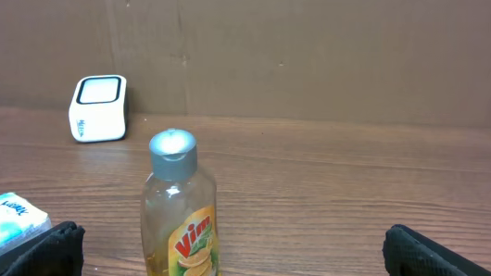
Q1. Current distance from fingertips to the bottle? Report lengths in m.
A1. 0.121 m away.

Q2. Which way, and how far, should the hand shift sideways to be centered on the teal packet? Report lengths in m.
A2. Maybe 0.161 m to the left.

Q3. Question for the scene: gripper goes 0.18 m ahead in its facing direction — is the teal packet still beyond it?
A3. Nope.

